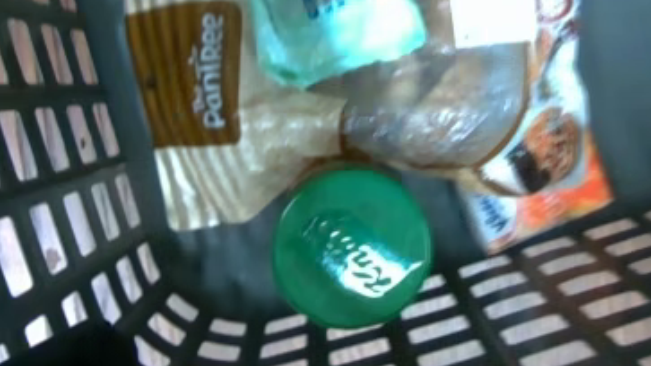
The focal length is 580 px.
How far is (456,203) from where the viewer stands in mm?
313

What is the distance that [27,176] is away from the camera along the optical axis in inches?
8.78

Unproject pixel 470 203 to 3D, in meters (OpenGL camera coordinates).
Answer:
(0.075, -0.010, -0.292)

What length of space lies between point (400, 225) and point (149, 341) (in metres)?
0.12

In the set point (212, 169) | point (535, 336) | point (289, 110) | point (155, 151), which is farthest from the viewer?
point (155, 151)

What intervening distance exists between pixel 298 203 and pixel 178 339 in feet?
0.28

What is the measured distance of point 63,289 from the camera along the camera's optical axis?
8.96 inches

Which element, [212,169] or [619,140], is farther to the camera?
[619,140]

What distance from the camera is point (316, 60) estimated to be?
257 mm

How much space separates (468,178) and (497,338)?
7.8 cm

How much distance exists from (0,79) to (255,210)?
12.4 centimetres

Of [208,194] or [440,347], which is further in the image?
[208,194]

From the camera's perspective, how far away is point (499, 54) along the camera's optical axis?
257 millimetres

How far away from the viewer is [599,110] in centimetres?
31.1

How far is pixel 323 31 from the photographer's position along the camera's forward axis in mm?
250

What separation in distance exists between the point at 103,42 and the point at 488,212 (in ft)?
0.68

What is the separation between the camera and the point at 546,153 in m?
0.27

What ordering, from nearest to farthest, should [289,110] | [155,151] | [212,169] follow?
[289,110] → [212,169] → [155,151]

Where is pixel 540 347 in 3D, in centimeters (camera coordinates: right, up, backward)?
(8.4, -6.4, -22.1)

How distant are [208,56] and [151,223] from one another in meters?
0.09

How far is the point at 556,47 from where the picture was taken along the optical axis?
259 mm

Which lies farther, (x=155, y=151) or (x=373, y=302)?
(x=155, y=151)

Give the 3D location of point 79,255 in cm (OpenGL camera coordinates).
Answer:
(-9.4, -2.8, -24.3)
